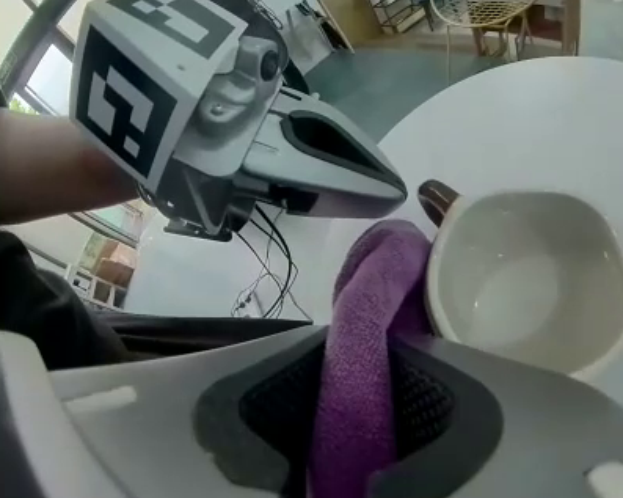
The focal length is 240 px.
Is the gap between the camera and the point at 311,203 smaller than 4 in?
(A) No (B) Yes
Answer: A
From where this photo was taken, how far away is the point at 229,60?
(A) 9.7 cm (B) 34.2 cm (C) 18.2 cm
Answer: A
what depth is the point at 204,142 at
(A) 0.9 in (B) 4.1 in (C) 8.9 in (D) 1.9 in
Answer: B
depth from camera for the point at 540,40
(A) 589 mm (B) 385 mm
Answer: A
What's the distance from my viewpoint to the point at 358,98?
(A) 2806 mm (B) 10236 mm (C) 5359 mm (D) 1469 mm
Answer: D
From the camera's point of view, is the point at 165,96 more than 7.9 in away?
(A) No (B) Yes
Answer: A
